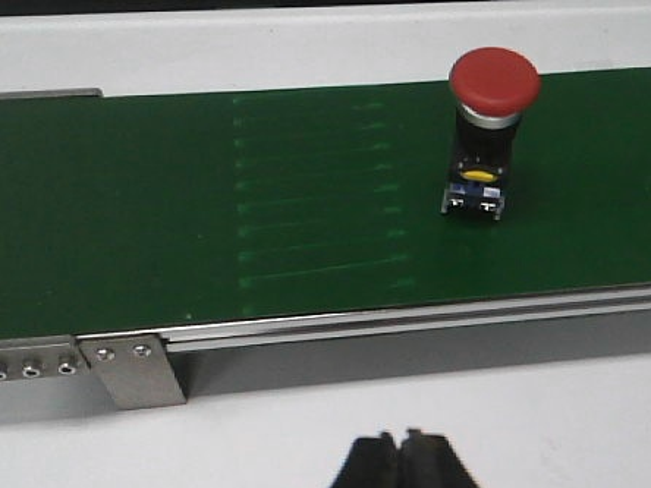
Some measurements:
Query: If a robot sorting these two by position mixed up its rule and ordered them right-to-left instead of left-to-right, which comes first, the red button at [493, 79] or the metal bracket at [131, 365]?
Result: The red button.
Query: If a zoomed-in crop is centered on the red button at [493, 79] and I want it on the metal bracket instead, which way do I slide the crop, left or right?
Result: Left.
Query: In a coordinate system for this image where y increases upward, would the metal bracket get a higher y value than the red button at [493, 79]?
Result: No.
